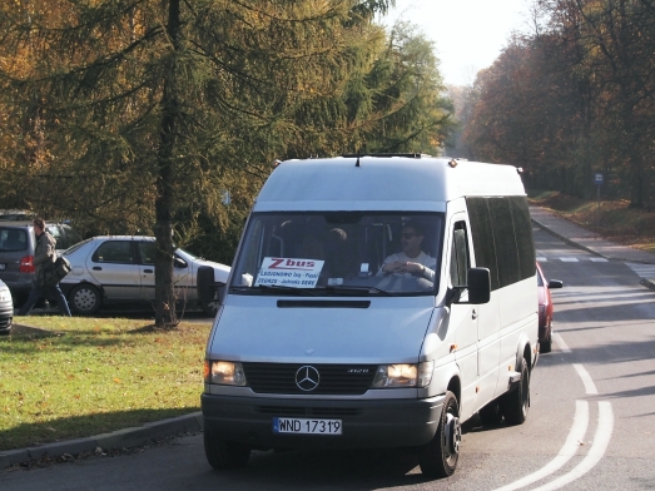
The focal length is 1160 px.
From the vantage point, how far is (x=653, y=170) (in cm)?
6431

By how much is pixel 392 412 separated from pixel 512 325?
12.0 feet

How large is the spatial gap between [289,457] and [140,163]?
361 inches

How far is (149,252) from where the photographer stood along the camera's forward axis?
24.8 m

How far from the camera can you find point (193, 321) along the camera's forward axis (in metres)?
23.3

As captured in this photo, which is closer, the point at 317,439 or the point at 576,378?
the point at 317,439

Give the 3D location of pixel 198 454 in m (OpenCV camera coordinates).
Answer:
(-1.14, 1.85, 10.41)

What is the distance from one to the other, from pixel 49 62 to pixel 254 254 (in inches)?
390

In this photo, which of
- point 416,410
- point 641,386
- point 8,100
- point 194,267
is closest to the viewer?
point 416,410

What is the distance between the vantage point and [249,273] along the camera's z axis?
32.0 feet

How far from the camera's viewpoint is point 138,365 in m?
15.4

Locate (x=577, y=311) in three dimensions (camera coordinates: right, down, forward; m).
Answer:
(6.02, 1.58, 27.81)

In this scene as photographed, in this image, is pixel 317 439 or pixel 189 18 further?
pixel 189 18

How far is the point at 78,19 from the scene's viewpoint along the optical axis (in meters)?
18.5

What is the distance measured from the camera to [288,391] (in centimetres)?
875

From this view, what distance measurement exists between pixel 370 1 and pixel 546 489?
2019 centimetres

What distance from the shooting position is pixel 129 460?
10.2 m

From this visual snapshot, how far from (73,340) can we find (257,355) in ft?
30.7

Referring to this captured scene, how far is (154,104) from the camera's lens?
1852 cm

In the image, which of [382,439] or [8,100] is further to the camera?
[8,100]

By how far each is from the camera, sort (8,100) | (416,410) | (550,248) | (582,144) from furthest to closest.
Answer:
1. (582,144)
2. (550,248)
3. (8,100)
4. (416,410)

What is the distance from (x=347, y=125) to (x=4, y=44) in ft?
21.2

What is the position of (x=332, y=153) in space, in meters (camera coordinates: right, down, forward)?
(0.09, -1.71, 21.61)
